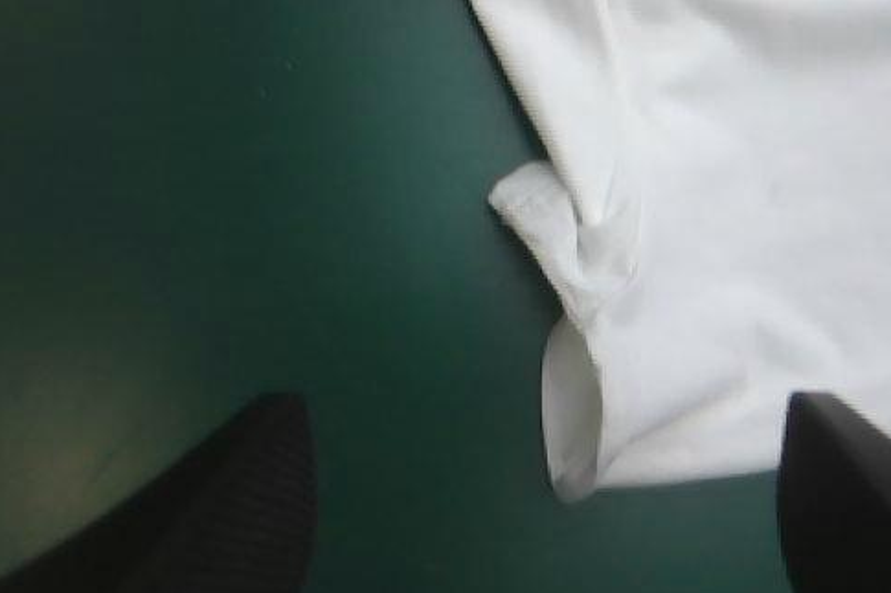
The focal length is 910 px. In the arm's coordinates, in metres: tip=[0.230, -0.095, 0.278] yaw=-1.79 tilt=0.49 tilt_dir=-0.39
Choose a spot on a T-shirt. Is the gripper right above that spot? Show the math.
T-shirt: at (581, 256)
Where the gripper would land: (498, 378)
Gap right in the picture ≈ 0.027 m
Gap up in the picture ≈ 0.041 m
Picture right, in the arm's axes = (cos(yaw), sin(yaw)) = (cos(-1.79), sin(-1.79)) = (-0.217, -0.976)
Picture up, in the arm's axes = (-sin(yaw), cos(yaw)) = (0.976, -0.217)
Move = gap right · picture right + gap up · picture up = 0.027 · (-0.217, -0.976) + 0.041 · (0.976, -0.217) = (0.034, -0.035) m
Goal = tip + move = (0.230, -0.095) + (0.034, -0.035) = (0.264, -0.130) m
Distance to move = √(0.034² + (-0.035)²) = 0.049 m
Lined up (within 0.02 m)? 0.049 ≥ 0.02, so no
